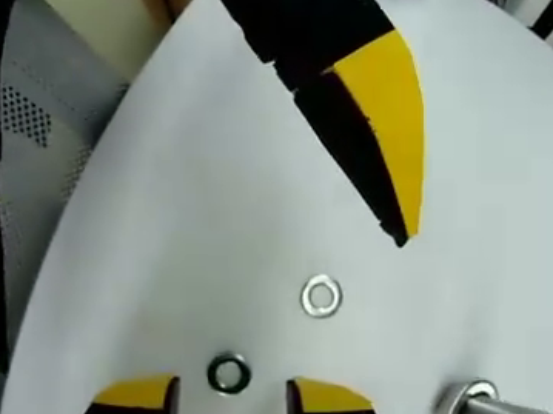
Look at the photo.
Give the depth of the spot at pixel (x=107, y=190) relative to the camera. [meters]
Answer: Somewhere near 0.152 m.
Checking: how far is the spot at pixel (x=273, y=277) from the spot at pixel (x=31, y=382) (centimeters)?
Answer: Straight line: 13.8 cm.
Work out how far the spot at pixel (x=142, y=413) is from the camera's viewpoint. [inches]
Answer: Close to 2.8 in.
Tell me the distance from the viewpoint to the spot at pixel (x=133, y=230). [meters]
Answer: The camera is 0.146 m from the spot at pixel (x=133, y=230).
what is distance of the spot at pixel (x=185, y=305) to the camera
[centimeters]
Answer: About 13.8 cm from the camera.
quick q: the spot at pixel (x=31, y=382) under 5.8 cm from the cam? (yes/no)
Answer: no
